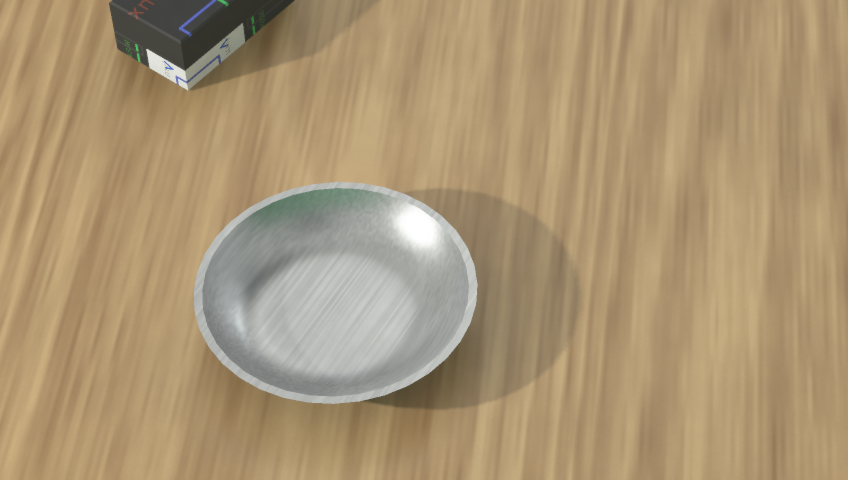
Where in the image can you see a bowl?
[335,292]

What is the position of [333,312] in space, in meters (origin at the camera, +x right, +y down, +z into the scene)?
(-0.032, 0.026, 0.699)

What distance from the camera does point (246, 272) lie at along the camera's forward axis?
706mm

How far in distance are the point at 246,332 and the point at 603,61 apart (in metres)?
0.195

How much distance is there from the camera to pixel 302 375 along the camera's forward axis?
26.78 inches

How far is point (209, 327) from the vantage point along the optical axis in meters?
0.678

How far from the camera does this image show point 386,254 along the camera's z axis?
0.715 meters

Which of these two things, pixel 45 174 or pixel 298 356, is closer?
pixel 298 356

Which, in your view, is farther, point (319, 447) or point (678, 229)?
point (678, 229)

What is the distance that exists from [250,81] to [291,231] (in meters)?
0.090

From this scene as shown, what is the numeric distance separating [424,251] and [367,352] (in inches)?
1.83

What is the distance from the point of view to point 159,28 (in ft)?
2.498

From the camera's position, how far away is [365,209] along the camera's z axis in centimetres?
71.9

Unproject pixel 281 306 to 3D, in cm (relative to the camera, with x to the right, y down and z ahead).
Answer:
(-5.1, 2.4, 70.1)

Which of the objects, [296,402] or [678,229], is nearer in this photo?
[296,402]

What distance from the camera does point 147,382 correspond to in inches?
26.96

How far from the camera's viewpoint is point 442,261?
2.308 ft

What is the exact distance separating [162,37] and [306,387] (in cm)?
17.0
